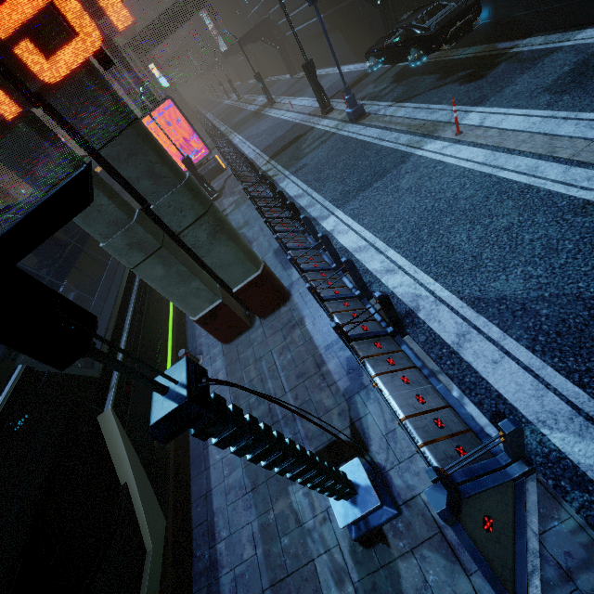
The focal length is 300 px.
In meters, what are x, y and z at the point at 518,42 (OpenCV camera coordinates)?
(7.51, -8.64, 10.07)

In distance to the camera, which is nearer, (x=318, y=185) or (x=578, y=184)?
(x=578, y=184)

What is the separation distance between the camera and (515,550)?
9.86 feet

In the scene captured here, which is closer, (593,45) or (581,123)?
(581,123)

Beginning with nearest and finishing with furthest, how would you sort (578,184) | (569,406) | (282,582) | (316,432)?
(569,406) → (282,582) → (316,432) → (578,184)

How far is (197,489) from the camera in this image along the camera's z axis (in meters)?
5.55

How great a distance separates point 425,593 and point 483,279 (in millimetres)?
4489

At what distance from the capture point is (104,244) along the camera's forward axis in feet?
18.1

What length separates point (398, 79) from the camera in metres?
13.7

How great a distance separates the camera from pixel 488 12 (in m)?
10.6

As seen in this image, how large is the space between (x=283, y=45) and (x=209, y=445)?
3396cm

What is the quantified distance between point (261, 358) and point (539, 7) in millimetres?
13593

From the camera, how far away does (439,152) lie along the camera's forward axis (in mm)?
8367

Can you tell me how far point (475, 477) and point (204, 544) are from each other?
4.33m

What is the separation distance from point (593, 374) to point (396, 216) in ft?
16.5

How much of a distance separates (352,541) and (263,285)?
16.2ft

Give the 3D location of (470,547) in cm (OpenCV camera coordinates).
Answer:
(164, 237, 281)

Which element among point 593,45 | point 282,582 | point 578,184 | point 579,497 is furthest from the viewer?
point 593,45

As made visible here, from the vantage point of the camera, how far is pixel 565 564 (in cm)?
290

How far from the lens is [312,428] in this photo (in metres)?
5.14

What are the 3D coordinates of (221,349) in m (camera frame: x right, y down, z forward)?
(-1.99, 1.38, 7.83)

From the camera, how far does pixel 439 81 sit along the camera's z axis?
1133 centimetres

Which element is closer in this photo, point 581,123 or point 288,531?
point 288,531
